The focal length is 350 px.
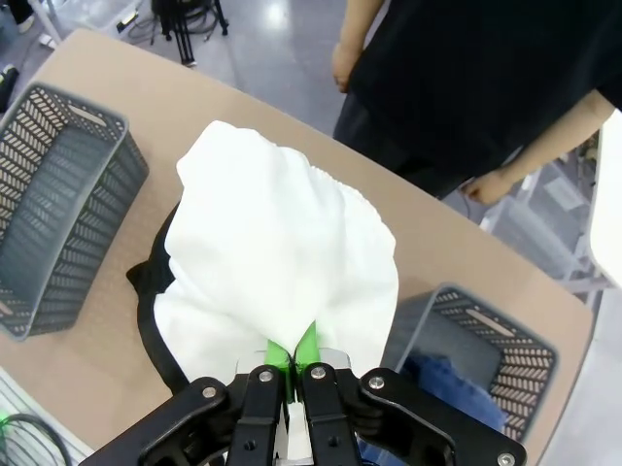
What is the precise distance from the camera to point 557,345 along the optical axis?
50.2 cm

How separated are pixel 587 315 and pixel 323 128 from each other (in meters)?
1.256

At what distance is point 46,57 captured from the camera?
4.539ft

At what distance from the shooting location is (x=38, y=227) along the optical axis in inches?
17.34

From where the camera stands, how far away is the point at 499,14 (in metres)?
0.322

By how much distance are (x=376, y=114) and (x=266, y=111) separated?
22.6 cm

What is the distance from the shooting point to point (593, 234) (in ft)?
1.841

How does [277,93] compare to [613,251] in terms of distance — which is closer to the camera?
[613,251]

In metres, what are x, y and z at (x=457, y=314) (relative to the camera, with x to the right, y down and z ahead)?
(0.201, 0.099, 0.448)

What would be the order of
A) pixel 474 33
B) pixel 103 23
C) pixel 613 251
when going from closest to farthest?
pixel 474 33 → pixel 613 251 → pixel 103 23

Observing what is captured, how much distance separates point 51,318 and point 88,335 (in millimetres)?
79

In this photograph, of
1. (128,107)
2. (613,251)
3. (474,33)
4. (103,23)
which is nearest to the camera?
(474,33)

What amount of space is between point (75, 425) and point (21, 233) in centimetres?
31.4

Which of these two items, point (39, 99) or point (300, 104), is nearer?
point (39, 99)

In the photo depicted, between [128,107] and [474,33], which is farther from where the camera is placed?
[128,107]

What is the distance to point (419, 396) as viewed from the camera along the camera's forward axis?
0.292 feet

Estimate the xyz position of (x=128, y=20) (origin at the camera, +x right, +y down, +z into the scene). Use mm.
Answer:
(-941, -1144, 1403)

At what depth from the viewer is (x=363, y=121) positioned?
26.91 inches

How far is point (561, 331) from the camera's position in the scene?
0.508 m

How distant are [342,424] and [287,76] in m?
1.664

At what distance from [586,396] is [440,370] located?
64.42 inches

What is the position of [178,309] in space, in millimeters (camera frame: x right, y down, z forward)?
(-54, 28, 135)

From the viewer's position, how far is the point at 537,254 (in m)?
1.492
